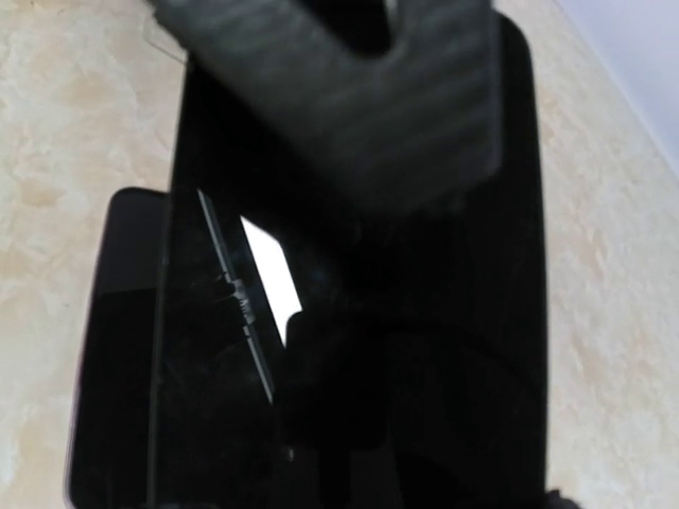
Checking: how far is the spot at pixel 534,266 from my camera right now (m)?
Around 0.095 m.
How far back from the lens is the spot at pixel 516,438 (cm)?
That's 8.9 cm.
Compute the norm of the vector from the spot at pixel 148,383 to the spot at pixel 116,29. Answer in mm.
Around 218 mm, point to point.
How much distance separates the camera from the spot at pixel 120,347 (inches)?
7.9 in, roughly.
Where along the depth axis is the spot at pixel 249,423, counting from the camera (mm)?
Somewhere near 91 mm.
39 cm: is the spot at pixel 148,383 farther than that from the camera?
no
